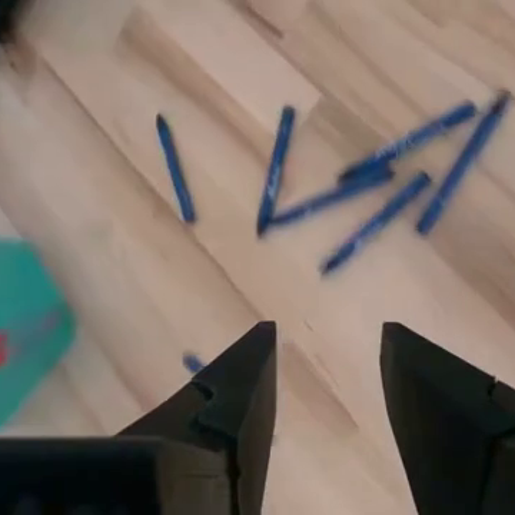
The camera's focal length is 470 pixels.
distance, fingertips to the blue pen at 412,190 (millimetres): 181
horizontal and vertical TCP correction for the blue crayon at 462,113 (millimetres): right 85, up 42
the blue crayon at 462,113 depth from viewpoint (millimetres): 256
